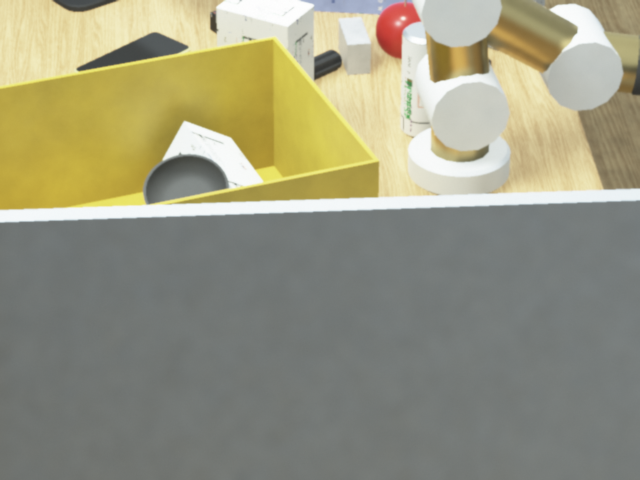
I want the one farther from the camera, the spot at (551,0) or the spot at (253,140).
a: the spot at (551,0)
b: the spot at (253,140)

a

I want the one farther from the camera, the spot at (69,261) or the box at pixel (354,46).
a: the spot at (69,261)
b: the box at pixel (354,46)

b

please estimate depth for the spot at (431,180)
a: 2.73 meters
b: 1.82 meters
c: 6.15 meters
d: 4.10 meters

a

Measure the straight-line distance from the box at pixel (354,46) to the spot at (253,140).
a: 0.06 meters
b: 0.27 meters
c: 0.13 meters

b

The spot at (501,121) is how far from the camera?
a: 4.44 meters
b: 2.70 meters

b

